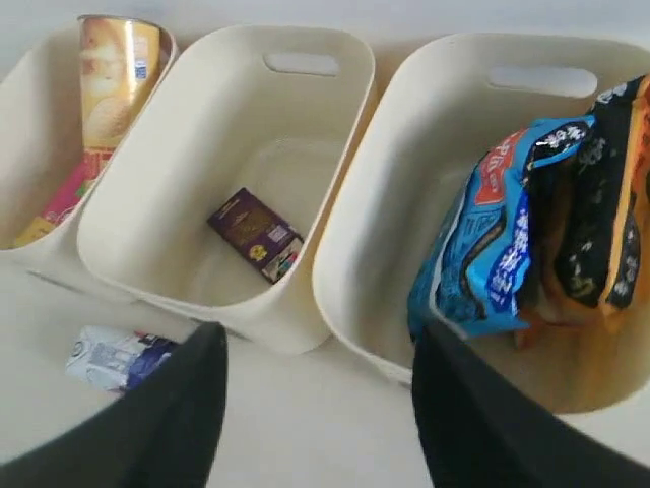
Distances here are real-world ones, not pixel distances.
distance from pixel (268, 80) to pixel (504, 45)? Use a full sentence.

The Euclidean distance from pixel (268, 80) to pixel (504, 45) measures 21.0 centimetres.

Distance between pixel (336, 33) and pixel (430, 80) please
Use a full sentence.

Measured in 3D, the distance from pixel (336, 33) to pixel (430, 80) is 8.4 centimetres.

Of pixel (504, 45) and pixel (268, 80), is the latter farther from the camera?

yep

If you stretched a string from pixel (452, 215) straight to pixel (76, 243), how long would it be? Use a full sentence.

Pixel (76, 243) lies at a distance from pixel (452, 215) of about 27.5 centimetres.

